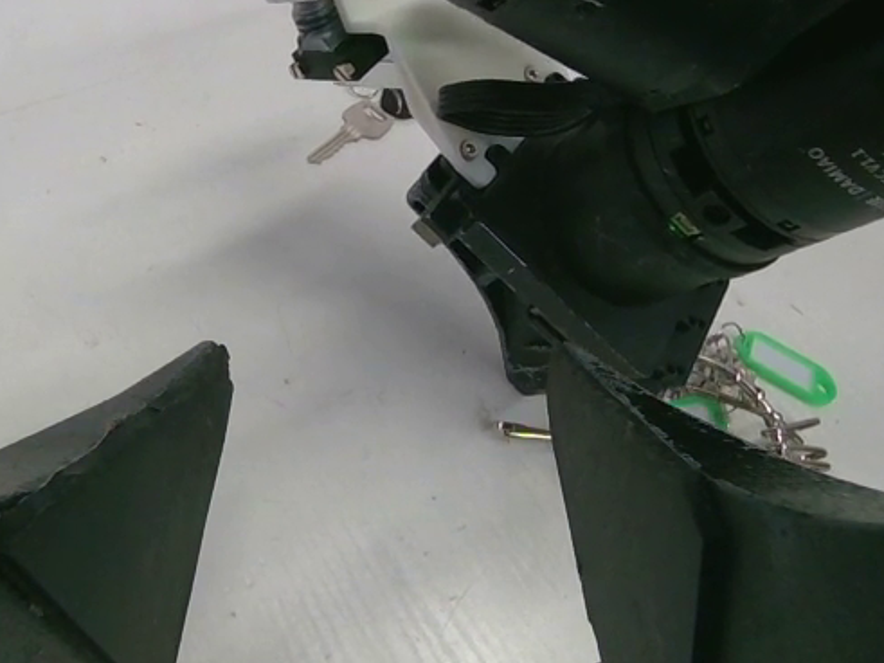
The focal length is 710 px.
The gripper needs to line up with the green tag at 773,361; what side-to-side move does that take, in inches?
Best guess: 7.0 inches to the right.
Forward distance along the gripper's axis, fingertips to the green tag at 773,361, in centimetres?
Close to 9.8 centimetres.
